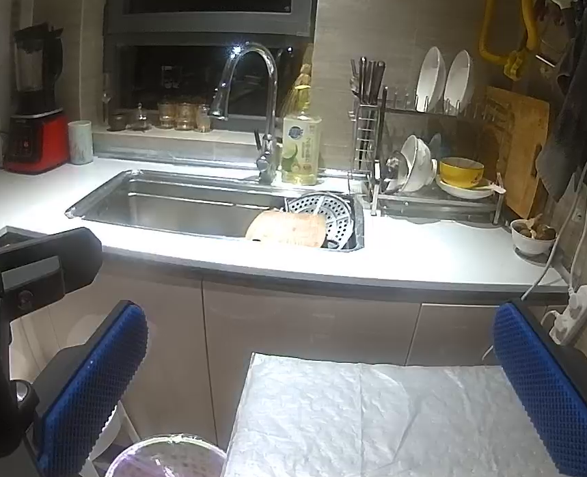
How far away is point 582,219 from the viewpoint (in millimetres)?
744

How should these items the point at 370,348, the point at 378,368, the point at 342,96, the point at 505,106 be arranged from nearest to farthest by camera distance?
the point at 378,368
the point at 370,348
the point at 505,106
the point at 342,96

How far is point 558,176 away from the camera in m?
0.70

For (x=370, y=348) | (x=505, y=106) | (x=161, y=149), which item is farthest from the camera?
(x=161, y=149)

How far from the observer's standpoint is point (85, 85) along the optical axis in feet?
4.32

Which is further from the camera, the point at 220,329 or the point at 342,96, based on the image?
the point at 342,96

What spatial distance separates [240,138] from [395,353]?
86.1 centimetres

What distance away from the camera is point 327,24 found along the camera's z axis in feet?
3.71

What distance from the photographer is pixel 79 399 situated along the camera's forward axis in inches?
3.23

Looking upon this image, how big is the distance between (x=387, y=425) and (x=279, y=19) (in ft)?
3.94

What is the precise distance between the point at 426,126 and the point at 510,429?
922mm

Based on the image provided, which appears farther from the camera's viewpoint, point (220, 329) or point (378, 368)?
point (220, 329)

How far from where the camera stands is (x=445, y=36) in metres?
1.10

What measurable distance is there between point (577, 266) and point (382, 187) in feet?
1.72

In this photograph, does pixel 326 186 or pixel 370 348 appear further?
pixel 326 186

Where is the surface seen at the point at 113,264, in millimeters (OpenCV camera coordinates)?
(-394, 64, 864)

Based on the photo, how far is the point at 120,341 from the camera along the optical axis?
106 mm

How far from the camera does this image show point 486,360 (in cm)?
86.9

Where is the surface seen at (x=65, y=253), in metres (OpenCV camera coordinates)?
(-0.066, 0.006, 0.109)

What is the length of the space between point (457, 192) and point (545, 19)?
49.6 centimetres

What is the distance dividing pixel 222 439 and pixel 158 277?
54.0 cm

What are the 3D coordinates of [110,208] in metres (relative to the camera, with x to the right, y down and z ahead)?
(-0.547, -0.078, 1.172)

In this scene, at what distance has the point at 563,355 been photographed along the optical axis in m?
0.09
